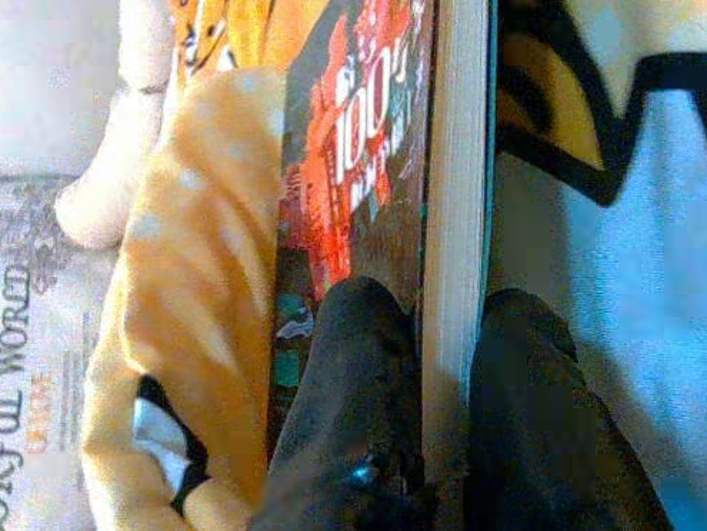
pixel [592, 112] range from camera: 12.2 cm
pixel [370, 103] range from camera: 14.0 cm
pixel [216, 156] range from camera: 23.3 cm
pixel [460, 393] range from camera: 8.0 cm
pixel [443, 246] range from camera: 8.5 cm
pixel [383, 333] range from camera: 7.7 cm
